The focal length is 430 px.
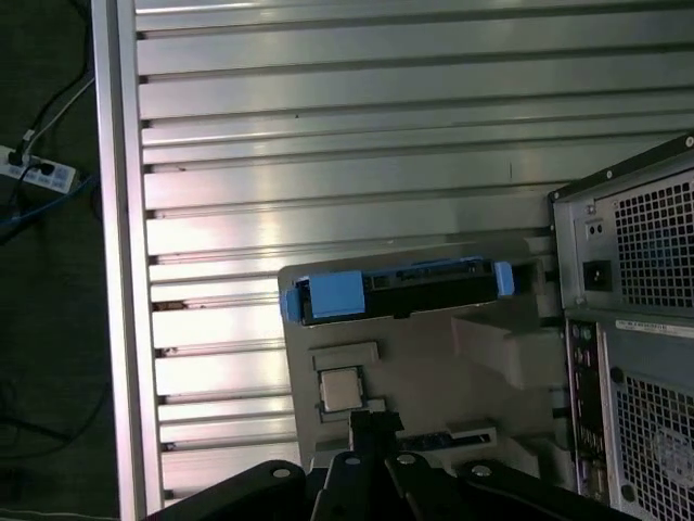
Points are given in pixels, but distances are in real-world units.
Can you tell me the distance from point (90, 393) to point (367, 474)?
1.331 m

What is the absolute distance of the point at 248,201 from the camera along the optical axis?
37.6 cm

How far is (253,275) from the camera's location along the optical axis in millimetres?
373

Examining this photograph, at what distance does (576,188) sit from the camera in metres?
0.335

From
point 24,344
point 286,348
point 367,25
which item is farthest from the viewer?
point 24,344

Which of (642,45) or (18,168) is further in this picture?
(18,168)

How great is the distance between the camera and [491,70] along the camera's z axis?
1.265 ft

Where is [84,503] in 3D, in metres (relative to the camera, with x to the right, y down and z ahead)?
(-0.719, 0.656, 1.175)

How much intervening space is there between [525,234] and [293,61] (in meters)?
0.258

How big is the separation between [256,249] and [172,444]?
183 millimetres

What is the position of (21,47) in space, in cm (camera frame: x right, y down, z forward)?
(-93.4, -63.0, 123.1)

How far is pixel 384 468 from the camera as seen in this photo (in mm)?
118

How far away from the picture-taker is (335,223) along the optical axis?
0.377 metres

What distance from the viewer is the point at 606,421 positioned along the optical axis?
313 millimetres

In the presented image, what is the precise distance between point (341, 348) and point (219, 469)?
5.83 inches

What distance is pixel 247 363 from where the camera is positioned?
369mm

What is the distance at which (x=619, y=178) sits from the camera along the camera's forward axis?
0.286 meters

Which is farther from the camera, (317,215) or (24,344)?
(24,344)

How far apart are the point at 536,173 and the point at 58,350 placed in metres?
1.299

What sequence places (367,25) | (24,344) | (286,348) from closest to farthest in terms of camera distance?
(286,348), (367,25), (24,344)

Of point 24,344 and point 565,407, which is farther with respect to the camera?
point 24,344

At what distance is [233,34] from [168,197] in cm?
15.7

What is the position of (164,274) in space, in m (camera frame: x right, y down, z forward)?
(-0.156, 0.007, 0.371)
